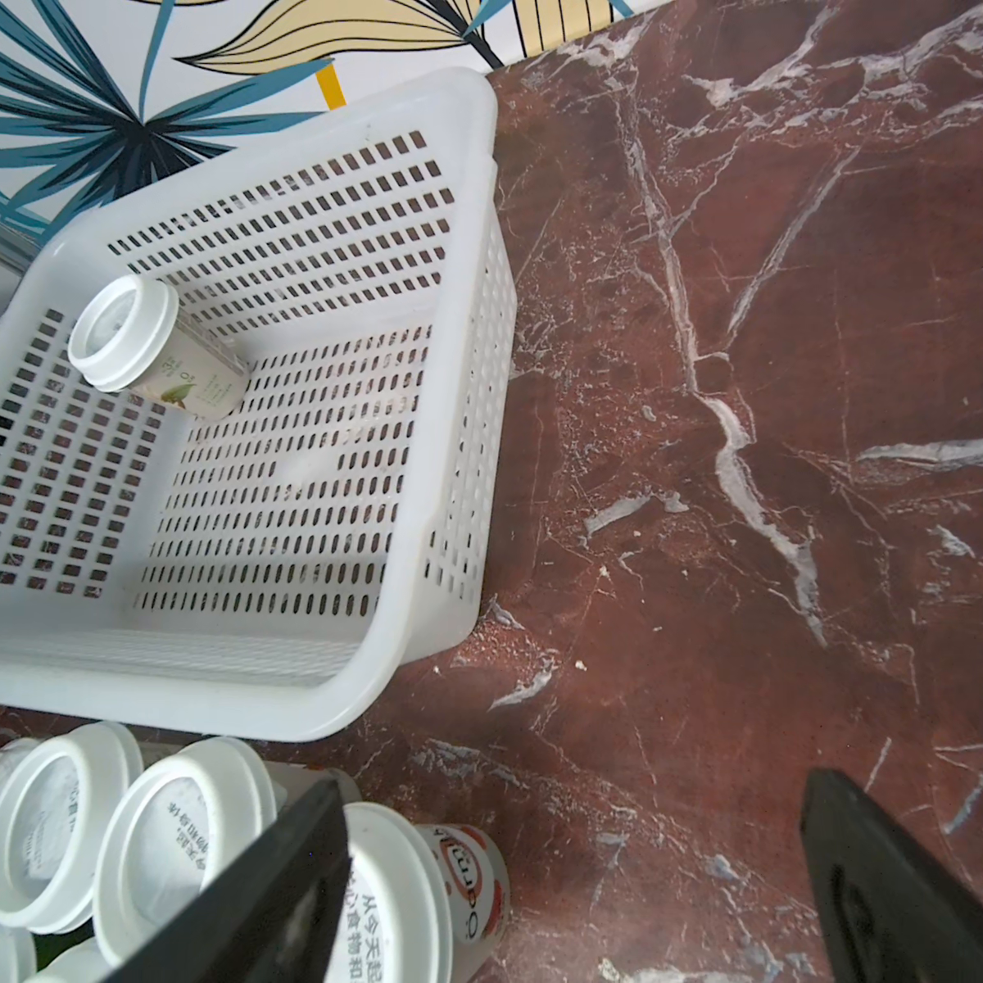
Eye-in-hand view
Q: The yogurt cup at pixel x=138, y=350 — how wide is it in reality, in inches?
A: 2.6 in wide.
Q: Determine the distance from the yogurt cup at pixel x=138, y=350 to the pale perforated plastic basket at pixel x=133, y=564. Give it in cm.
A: approx 13.9 cm
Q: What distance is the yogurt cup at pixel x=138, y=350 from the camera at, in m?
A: Looks like 0.327 m.
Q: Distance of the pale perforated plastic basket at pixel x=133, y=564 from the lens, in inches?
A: Roughly 14.7 in.
